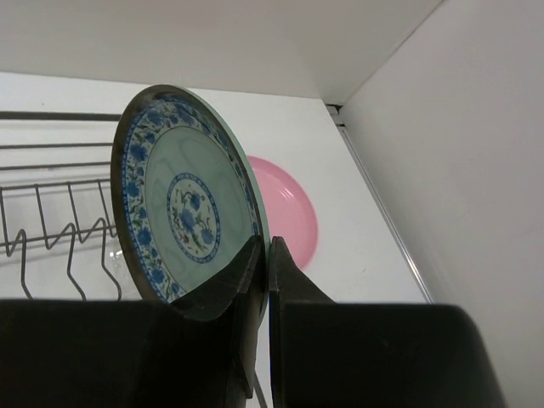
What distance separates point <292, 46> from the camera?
563 mm

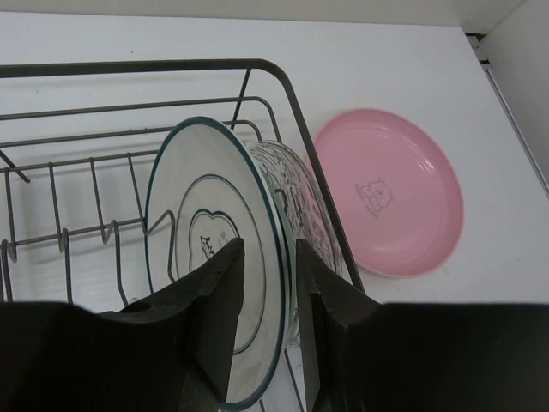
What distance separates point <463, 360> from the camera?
30 mm

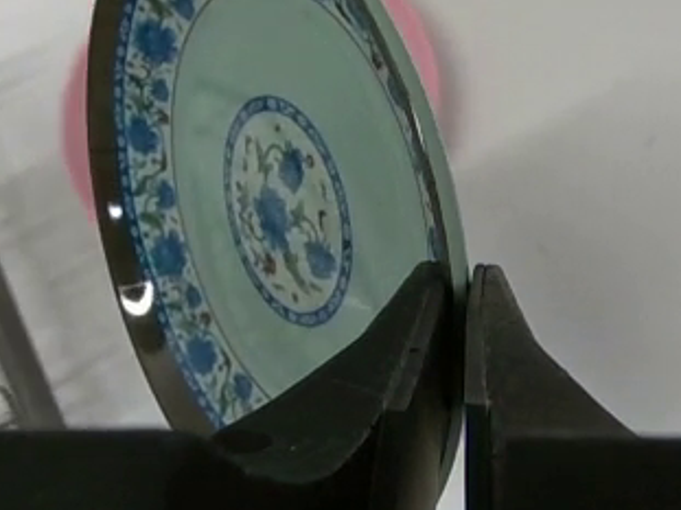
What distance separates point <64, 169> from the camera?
497 mm

